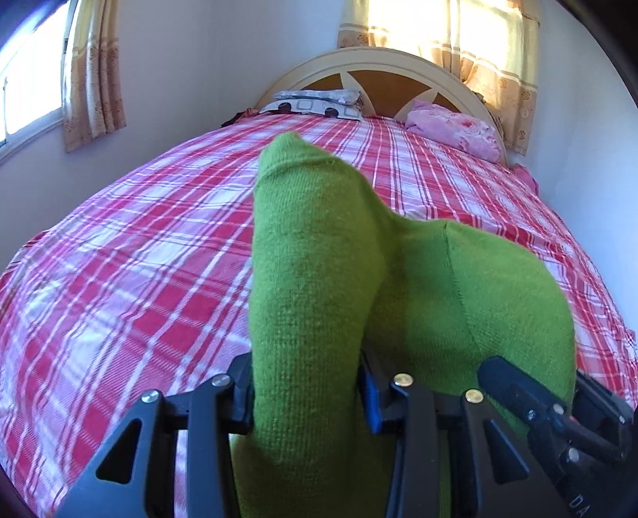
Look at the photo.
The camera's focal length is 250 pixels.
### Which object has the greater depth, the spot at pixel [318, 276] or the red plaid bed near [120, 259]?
the red plaid bed near [120, 259]

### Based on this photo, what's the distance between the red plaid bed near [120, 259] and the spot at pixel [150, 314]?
around 12.2 centimetres

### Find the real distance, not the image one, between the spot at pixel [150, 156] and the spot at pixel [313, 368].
around 178.6 centimetres

